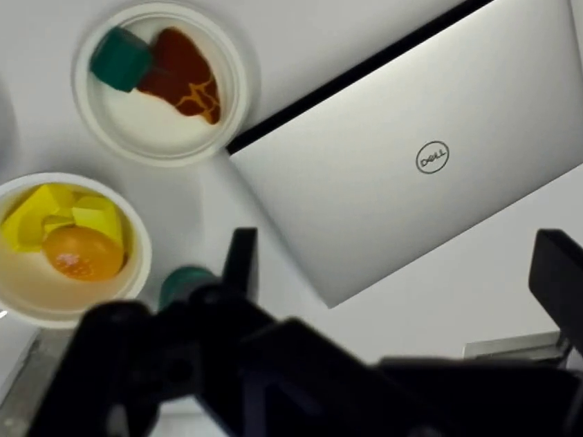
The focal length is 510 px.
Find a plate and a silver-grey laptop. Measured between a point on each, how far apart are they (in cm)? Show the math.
Plate: at (159, 151), depth ≈ 48.3 cm
Silver-grey laptop: at (377, 147), depth ≈ 49.5 cm
Offset across the image ≈ 20.9 cm
Depth offset = 49.5 - 48.3 = 1.2 cm
Total distance = sqrt(offset across the image^2 + depth offset^2) = sqrt(20.9^2 + 1.2^2) = 20.9 cm
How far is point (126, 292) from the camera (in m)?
0.468
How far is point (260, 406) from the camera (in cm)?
9.8
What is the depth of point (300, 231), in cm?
51.6
